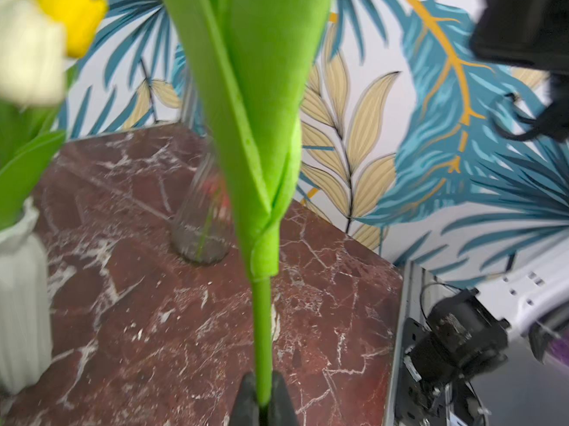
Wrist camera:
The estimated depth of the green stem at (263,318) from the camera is 3.0 in.
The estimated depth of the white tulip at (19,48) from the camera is 4.7 in.
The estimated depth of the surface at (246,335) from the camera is 15.9 in.
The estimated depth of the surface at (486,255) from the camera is 27.4 in.
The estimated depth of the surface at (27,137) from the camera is 6.5 in.
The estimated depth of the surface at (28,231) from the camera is 7.4 in.
